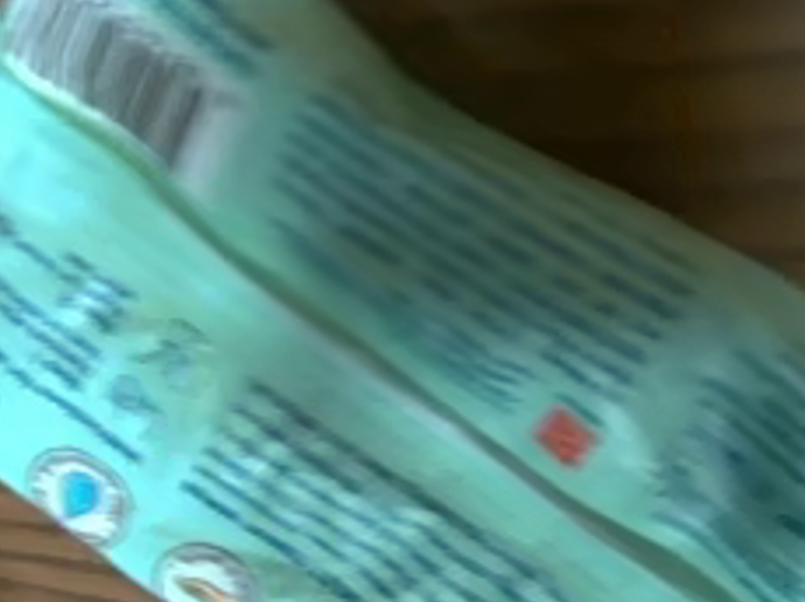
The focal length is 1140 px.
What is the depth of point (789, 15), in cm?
12.3
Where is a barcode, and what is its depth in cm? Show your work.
Position in the image: (78, 40)
Endpoints: (78, 100), (132, 18)
Size in pixels = sqrt((132 - 78)^2 + (100 - 18)^2) = 98 px
True size: about 1.1 cm
Distance from the camera = focal length * true size / size in pixels = 1140 * 1.1 / 98 = 12.8 cm
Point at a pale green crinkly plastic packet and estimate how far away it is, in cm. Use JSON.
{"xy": [474, 442], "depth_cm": 11.7}
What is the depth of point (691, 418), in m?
0.110
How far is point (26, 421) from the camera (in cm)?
13.4
